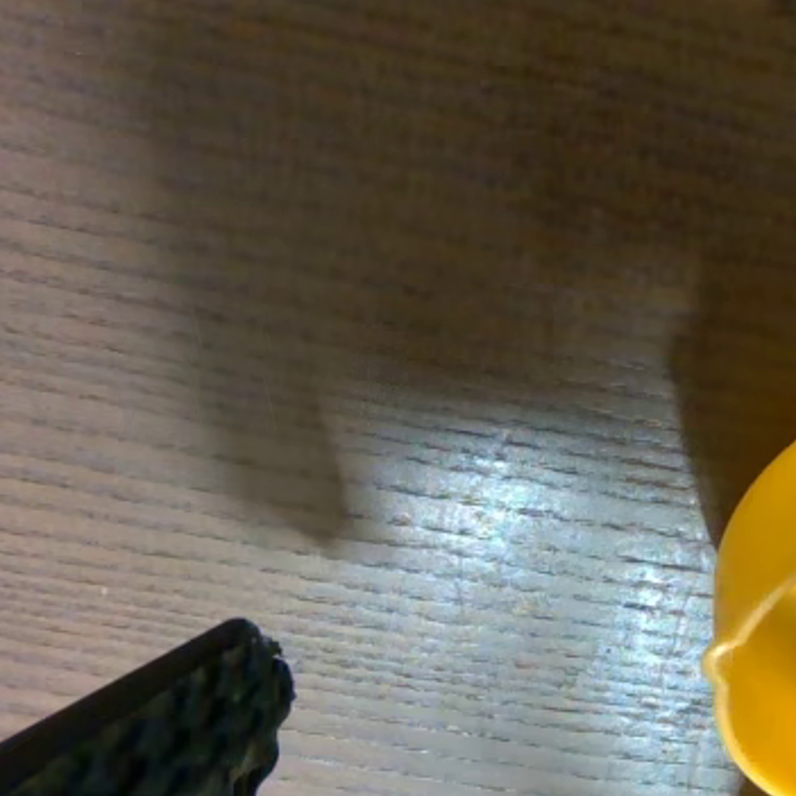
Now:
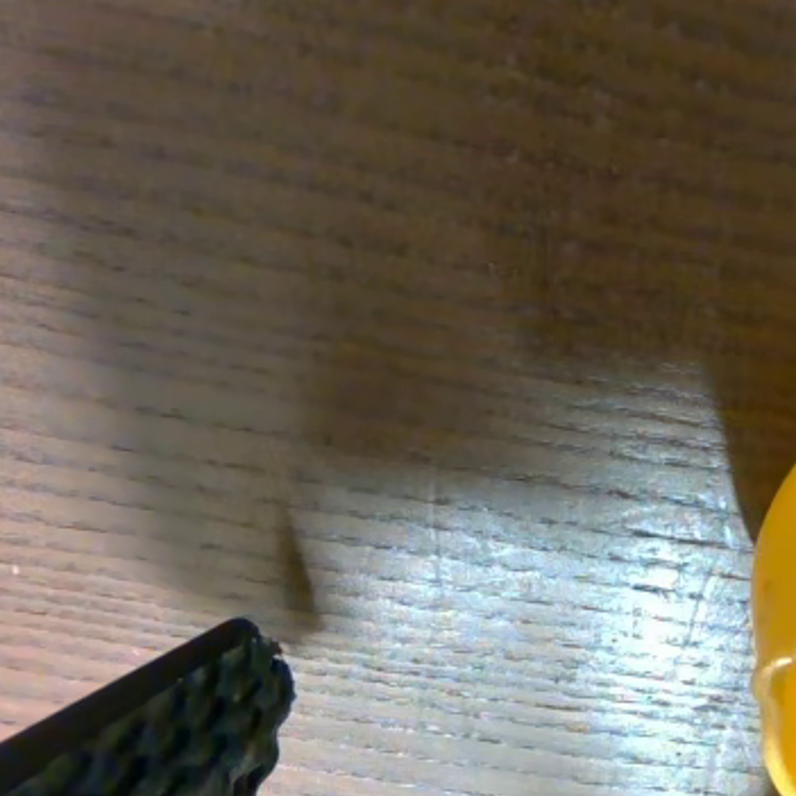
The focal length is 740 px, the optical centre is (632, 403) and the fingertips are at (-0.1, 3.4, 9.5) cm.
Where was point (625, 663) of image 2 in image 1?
[618, 671]
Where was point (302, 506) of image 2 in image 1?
[347, 537]
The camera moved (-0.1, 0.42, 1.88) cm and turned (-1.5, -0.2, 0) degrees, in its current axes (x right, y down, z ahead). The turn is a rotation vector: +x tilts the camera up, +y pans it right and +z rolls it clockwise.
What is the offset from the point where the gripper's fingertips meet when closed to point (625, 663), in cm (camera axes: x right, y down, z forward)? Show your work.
In image 1: (618, 671)
Lens distortion: small
Without the rotation = (618, 671) rotated by (1.5, 0.2, 0) degrees = (621, 649)
Parallax in y = 649 − 663 = -14 px
Pixels from centre = 649 − 403 = 246 px
Depth = (focal length × move down − pixels from centre × move ahead) / parallax = (740 × 0.42 − 246 × 1.88) / (-14) = (310.8 − 462.48) / (-14) = -151.68 / (-14) = 10.8 cm
Right of the camera = (x − centre x) × depth / focal length = (625 − 632) × 10.8 / 740 = -0.1 cm
Down from the camera = (y − centre y) × depth / focal length = (663 − 403) × 10.8 / 740 = 3.8 cm
Offset = (right, down, depth) − fingertips = (-0.1, 3.8, 10.8) − (-0.1, 3.4, 9.5) = (0.0, 0.4, 1.3) cm
Between the fingers? maybe
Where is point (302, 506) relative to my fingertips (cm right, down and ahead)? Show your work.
In image 1: (347, 537)
Lens distortion: small
Without the rotation = (347, 537) rotated by (1.5, 0.2, 0) degrees = (351, 517)
Parallax in x = 351 − 302 = 49 px
Pixels from centre = 351 − 632 = -281 px
Depth = (focal length × move right − pixels from centre × move ahead) / parallax = (740 × (-0.1) − (-281) × 1.88) / 49 = (-74 − (-528.28)) / 49 = 454.28 / 49 = 9.3 cm
Right of the camera = (x − centre x) × depth / focal length = (302 − 632) × 9.3 / 740 = -4.1 cm
Down from the camera = (y − centre y) × depth / focal length = (506 − 403) × 9.3 / 740 = 1.3 cm
Offset = (right, down, depth) − fingertips = (-4.1, 1.3, 9.3) − (-0.1, 3.4, 9.5) = (-4.0, -2.1, -0.2) cm
Between the fingers? no
